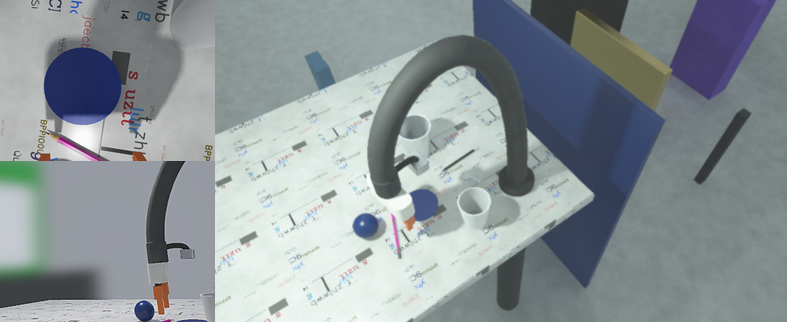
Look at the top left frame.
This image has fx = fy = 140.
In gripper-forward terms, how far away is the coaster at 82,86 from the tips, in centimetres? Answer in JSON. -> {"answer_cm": 3}
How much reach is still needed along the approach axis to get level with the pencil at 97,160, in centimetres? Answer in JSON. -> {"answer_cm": 3}
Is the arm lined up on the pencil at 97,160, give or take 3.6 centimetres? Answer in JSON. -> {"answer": true}
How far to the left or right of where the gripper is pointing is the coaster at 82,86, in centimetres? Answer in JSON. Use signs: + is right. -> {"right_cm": -1}
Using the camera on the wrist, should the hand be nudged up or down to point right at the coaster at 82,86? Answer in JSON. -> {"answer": "up"}
